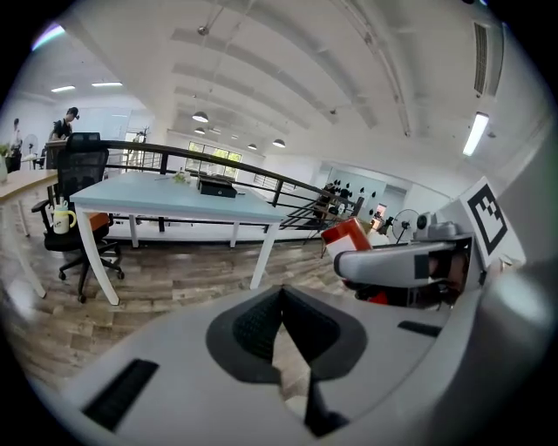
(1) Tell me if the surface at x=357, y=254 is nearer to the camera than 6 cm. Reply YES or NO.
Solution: NO.
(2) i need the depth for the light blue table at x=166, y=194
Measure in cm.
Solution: 56.4
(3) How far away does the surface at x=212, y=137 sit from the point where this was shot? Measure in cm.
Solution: 533.0
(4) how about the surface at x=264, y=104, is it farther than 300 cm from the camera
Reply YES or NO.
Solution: YES.
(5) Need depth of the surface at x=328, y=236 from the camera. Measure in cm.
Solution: 14.4
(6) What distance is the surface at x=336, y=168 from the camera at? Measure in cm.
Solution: 616.0
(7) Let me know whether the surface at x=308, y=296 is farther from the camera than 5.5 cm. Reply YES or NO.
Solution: YES.
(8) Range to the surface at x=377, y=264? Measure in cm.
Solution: 9.3
